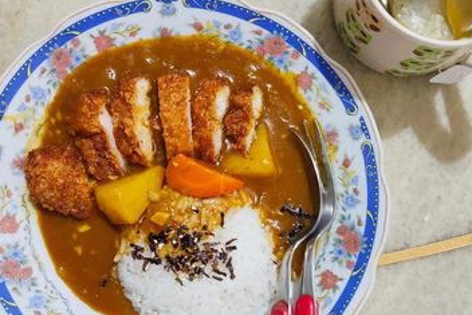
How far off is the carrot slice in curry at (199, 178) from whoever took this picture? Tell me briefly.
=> 24.6 inches, roughly.
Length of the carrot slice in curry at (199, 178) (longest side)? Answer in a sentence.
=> I'd put the carrot slice in curry at (199, 178) at 1.7 inches.
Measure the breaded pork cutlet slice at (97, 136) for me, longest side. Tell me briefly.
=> 2.0 inches.
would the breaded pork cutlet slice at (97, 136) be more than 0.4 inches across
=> yes
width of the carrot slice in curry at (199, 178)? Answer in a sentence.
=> I'd estimate 0.8 inches.
